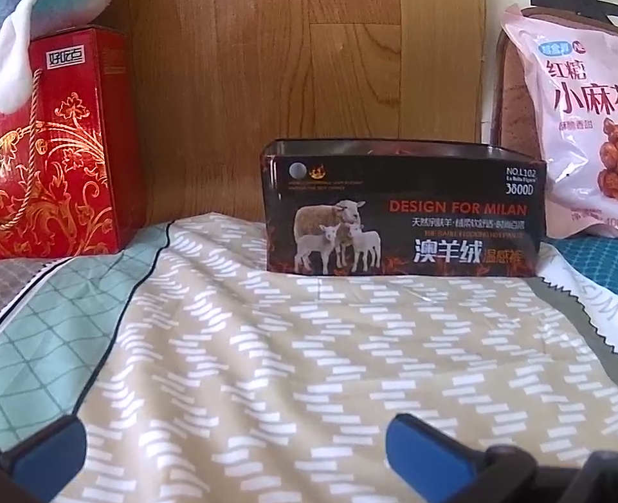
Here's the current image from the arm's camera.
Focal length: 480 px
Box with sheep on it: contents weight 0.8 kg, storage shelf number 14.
What's the distance between the wooden headboard at column 295, row 26 and the surface at column 430, row 403, in millimeters? No need to be exact. Format: JSON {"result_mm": 360}
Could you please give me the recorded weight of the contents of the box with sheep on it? 0.8 kg
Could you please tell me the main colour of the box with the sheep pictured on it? Black
How long would a straight line from the surface at column 271, row 312 to the bed at column 295, row 368 be, in millimeters? No need to be exact. Format: JSON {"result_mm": 56}
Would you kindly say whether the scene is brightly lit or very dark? Brightly lit
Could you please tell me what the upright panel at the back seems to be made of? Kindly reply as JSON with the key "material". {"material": "wood"}
